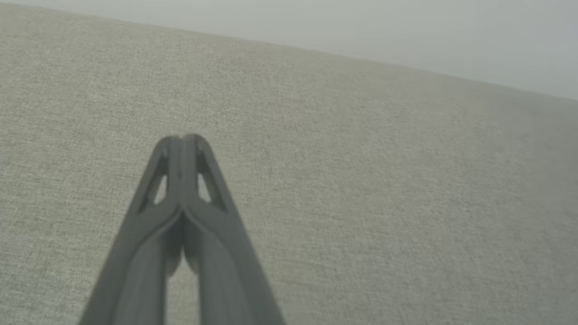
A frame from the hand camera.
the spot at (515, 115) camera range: 47.3 centimetres
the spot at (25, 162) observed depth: 23.3 centimetres
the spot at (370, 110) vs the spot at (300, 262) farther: the spot at (370, 110)
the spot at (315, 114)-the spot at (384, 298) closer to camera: the spot at (384, 298)
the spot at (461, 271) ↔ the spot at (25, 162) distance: 27.3 centimetres
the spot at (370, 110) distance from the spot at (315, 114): 5.9 centimetres
